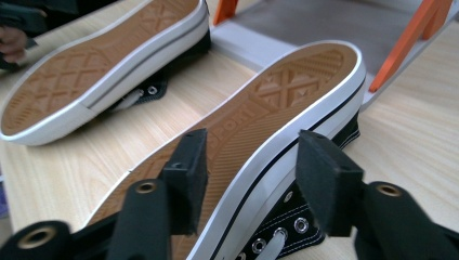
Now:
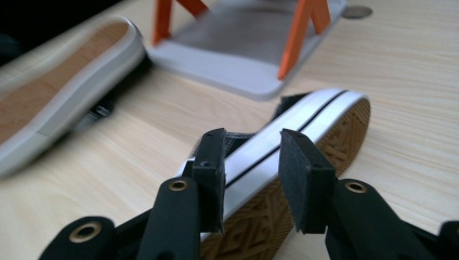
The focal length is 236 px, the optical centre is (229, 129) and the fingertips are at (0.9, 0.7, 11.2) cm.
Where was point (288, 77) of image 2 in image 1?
[381, 90]
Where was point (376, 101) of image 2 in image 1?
out of view
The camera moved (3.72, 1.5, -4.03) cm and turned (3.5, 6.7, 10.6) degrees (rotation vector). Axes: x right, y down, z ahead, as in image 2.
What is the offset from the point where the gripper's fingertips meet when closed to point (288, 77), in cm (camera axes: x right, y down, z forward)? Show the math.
Same point in image 1: (381, 90)
Lens distortion: small
With the camera's turn undone = (381, 90) rotated by (-3.5, -6.7, -10.6) degrees = (336, 84)
Disparity in x = 336 - 288 = 48 px
Pixels from centre = 336 - 229 = 107 px
Depth = (focal length * move right - pixels from centre * move ahead) / disparity = (236 * 3.72 - 107 * (-4.03)) / 48 = (877.92 - (-431.21)) / 48 = 1309.13 / 48 = 27.3 cm
Right of the camera = (x - centre x) * depth / focal length = (288 - 229) * 27.3 / 236 = 6.8 cm
Down from the camera = (y - centre y) * depth / focal length = (77 - 129) * 27.3 / 236 = -6.0 cm
From the fingertips = (right, down, depth) - fingertips = (6.8, -6.0, 27.3) - (0.9, 0.7, 11.2) = (5.9, -6.7, 16.1) cm
Would the fingertips close on that exact spot? no
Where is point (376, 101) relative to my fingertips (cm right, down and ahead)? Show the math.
Same point in image 1: out of view, so can't triangulate
Estimated depth ~ 24.0 cm
Right of the camera ~ 15.1 cm
Down from the camera ~ -2.9 cm
From the fingertips = (right, down, depth) - fingertips = (15.1, -2.9, 24.0) - (0.9, 0.7, 11.2) = (14.2, -3.6, 12.8) cm
Would the fingertips close on that exact spot? no
